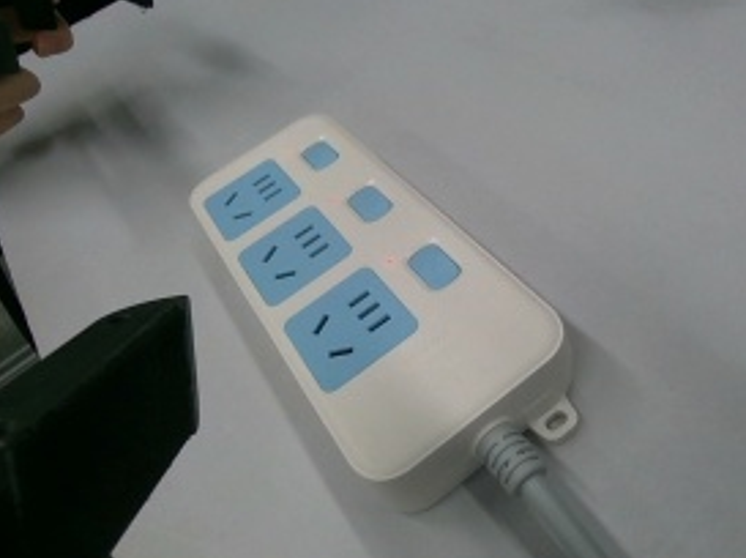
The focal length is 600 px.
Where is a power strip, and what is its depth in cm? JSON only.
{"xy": [419, 343], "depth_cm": 17.2}
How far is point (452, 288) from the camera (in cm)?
18.2
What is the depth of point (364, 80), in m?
0.33
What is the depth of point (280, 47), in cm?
38.0
